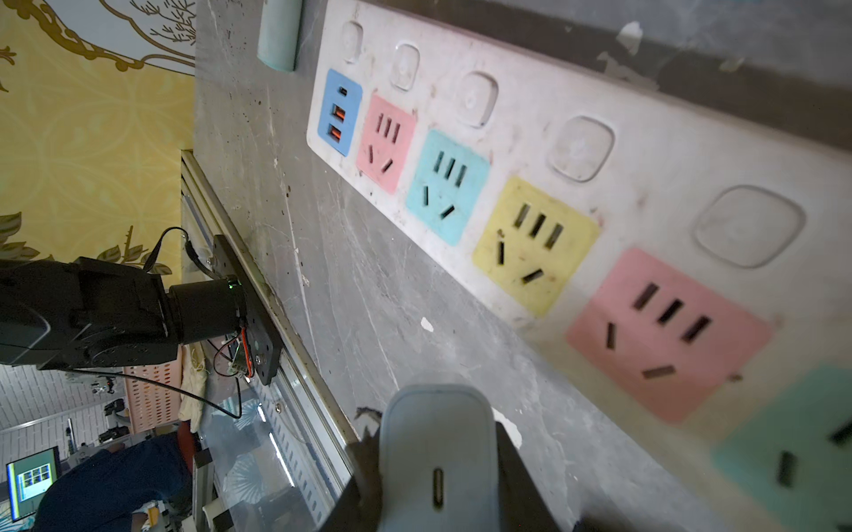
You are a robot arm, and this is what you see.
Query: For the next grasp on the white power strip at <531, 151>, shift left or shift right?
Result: Right
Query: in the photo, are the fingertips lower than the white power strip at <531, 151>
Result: Yes
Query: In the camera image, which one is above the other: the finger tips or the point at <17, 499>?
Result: The finger tips
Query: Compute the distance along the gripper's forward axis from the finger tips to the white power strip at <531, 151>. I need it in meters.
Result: 0.039 meters
